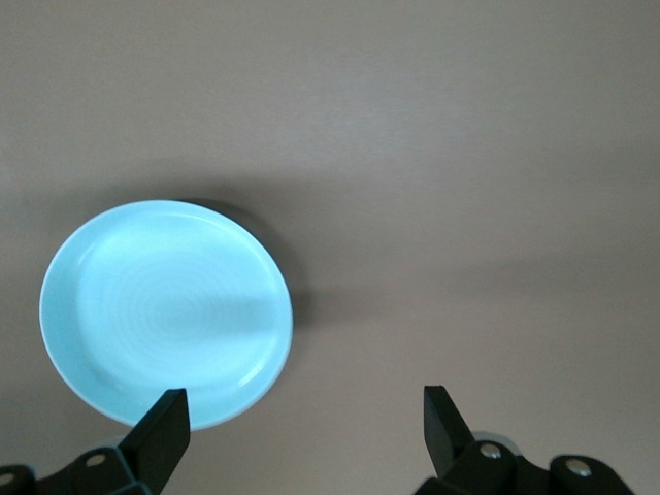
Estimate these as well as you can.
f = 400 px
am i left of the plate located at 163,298 No
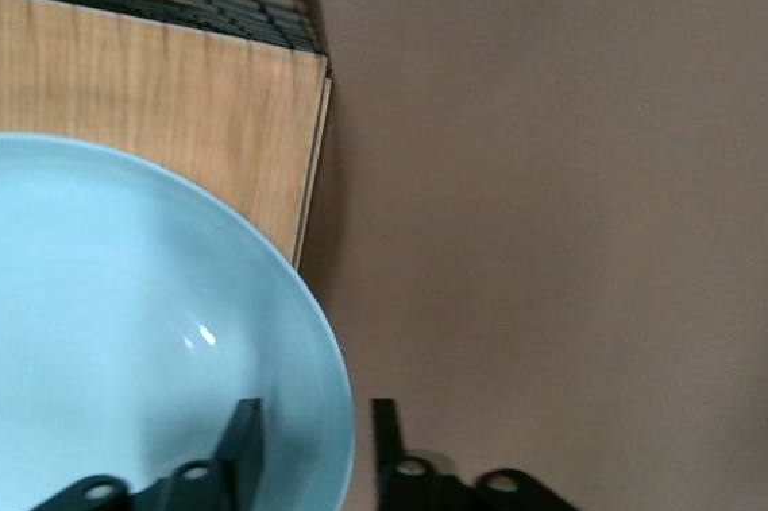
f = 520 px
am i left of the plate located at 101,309 No
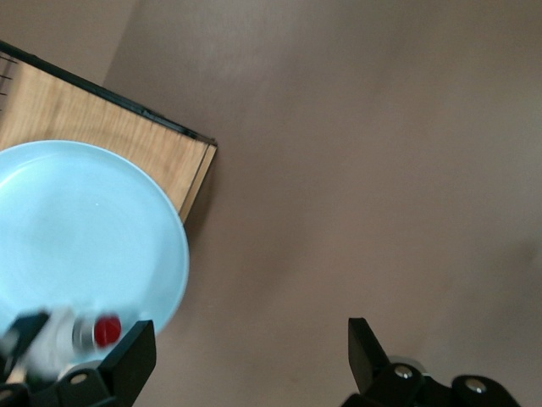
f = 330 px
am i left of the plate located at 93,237 No
